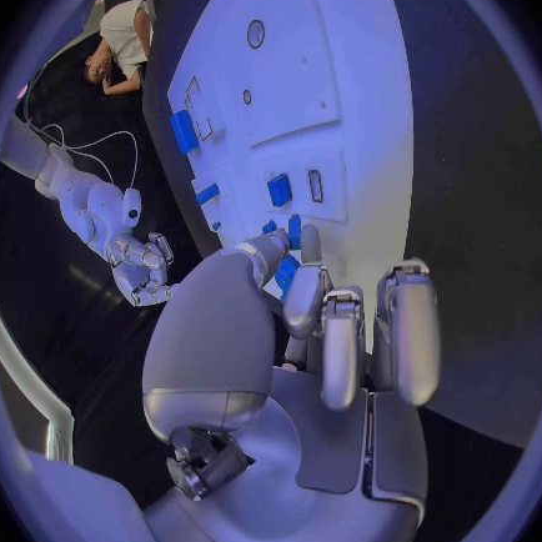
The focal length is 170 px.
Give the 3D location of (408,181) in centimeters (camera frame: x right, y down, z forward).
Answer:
(9.8, -5.2, 9.0)

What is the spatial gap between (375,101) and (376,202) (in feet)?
0.206

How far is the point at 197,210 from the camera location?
439mm

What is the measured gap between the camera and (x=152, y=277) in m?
0.251

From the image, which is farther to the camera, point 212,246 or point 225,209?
point 212,246

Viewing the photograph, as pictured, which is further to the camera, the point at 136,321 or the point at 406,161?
the point at 136,321

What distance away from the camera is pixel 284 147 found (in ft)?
0.490

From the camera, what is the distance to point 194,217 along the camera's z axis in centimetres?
50.0

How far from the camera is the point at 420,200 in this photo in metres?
0.090

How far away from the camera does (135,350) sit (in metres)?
0.823

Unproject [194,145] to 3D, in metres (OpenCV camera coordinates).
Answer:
(-0.131, -0.169, 0.241)

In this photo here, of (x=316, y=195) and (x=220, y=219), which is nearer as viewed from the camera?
(x=316, y=195)

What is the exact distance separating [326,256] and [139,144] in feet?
3.113

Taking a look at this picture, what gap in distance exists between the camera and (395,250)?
12.2cm

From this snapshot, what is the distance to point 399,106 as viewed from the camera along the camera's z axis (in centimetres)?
7.0

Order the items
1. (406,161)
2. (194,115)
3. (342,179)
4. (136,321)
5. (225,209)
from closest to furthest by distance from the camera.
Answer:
(406,161) → (342,179) → (194,115) → (225,209) → (136,321)

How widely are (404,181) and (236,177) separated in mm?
207

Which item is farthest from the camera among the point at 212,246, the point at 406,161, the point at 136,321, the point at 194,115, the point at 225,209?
the point at 136,321

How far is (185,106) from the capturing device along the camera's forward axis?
0.214 m

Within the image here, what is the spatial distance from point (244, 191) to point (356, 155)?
0.164 meters

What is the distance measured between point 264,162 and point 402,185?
13.7cm

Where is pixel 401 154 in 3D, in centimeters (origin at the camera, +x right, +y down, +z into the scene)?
(8.9, -6.5, 8.5)

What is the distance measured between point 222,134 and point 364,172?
18.7 cm
